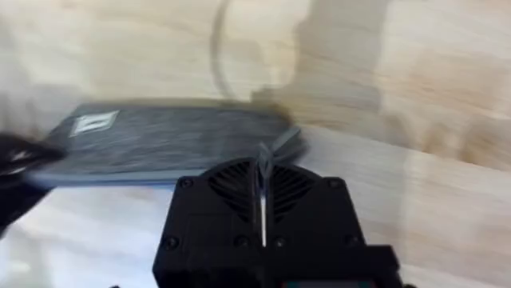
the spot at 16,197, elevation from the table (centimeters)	9.5
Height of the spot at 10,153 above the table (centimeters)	8.2
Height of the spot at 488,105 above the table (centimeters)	0.0
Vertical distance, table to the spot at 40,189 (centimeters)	8.5
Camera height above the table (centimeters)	26.6
